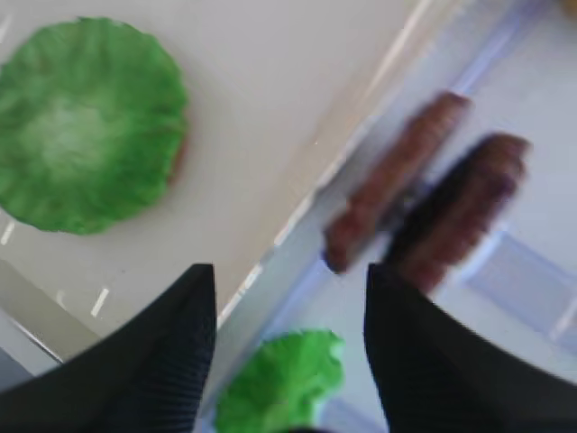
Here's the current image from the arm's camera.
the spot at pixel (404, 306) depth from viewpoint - 93 mm
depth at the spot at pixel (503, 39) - 236 mm
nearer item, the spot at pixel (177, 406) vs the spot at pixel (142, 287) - the spot at pixel (177, 406)
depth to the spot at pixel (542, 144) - 231 mm
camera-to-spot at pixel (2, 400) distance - 60 mm
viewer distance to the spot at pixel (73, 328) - 262 mm
